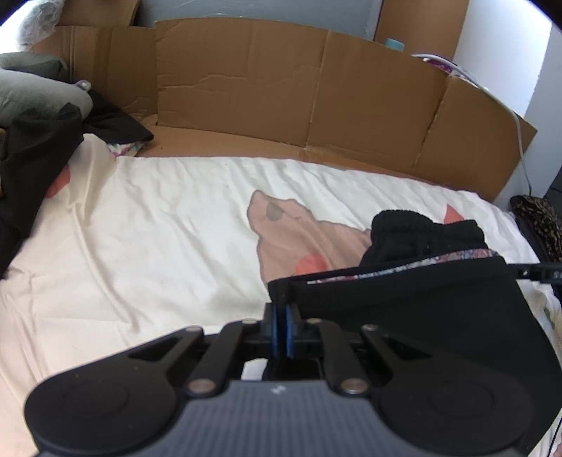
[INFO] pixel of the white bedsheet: <158, 229>
